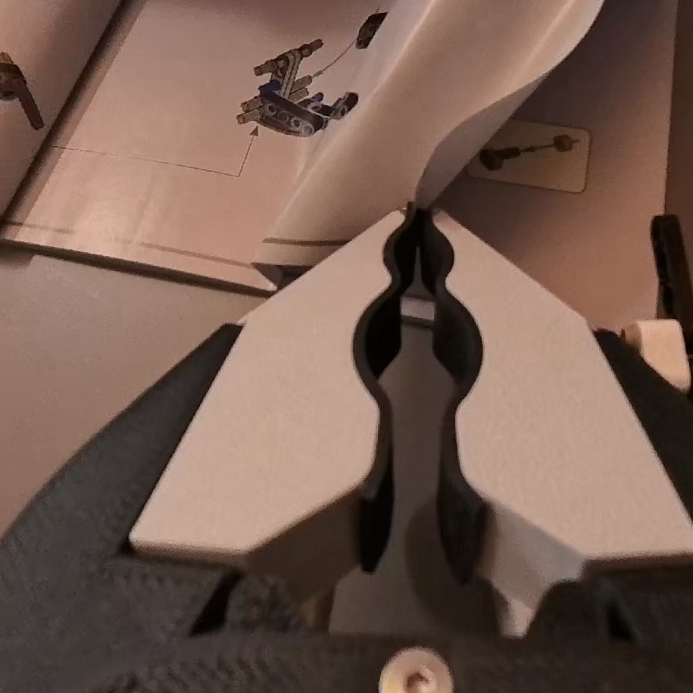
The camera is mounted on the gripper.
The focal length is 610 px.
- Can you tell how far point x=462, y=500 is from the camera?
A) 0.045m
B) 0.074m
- B)
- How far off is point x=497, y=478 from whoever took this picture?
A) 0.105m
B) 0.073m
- B)
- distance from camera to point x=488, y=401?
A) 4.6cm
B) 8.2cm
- B)
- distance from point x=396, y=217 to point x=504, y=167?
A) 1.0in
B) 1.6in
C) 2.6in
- C)
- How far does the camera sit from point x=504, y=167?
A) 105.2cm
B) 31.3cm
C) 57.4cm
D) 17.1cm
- D)
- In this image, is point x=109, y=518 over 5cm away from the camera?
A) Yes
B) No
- A)
